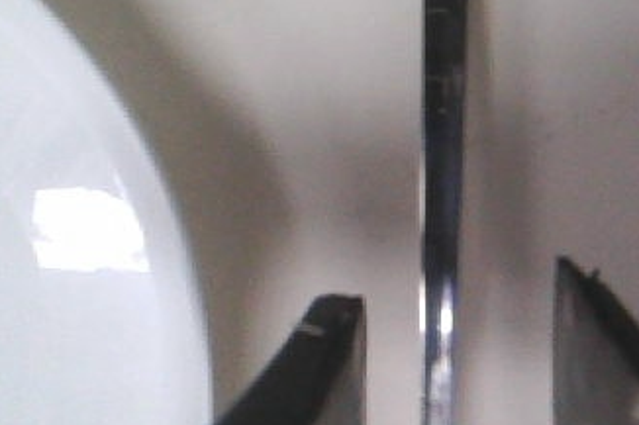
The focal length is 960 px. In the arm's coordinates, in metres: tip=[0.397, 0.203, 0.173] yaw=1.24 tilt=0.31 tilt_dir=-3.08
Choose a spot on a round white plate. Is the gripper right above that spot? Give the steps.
Round white plate: at (18, 355)
Where the gripper would land: (504, 260)
Error right in the picture ≈ -0.086 m
Error up in the picture ≈ -0.016 m
Picture right, in the arm's axes = (cos(yaw), sin(yaw)) = (cos(1.24), sin(1.24)) = (0.325, 0.946)
Picture up, in the arm's axes = (-sin(yaw), cos(yaw)) = (-0.946, 0.325)
Move = error right × picture right + error up × picture up = -0.086 × (0.325, 0.946) + (-0.016) × (-0.946, 0.325) = (-0.013, -0.087) m
Goal = tip + move = (0.397, 0.203) + (-0.013, -0.087) = (0.384, 0.116) m
Distance to move = √((-0.013)² + (-0.087)²) = 0.088 m
Lined up (within 0.02 m)? 0.088 ≥ 0.02, so no
